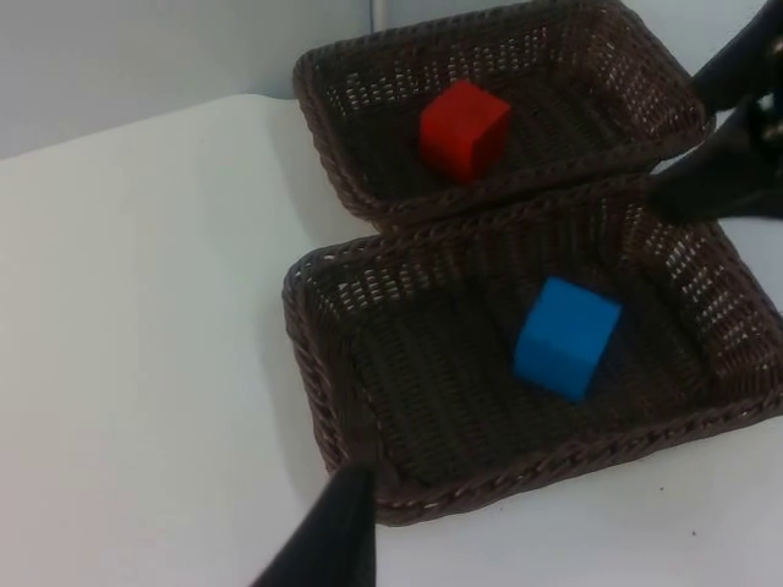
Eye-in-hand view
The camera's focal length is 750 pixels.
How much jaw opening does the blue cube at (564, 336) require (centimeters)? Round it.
About 5 cm
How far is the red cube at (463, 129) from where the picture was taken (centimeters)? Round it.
About 56 cm
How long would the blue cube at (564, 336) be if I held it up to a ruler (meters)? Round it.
About 0.07 m
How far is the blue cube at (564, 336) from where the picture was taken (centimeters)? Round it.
About 46 cm
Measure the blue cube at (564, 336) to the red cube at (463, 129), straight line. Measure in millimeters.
About 185 mm
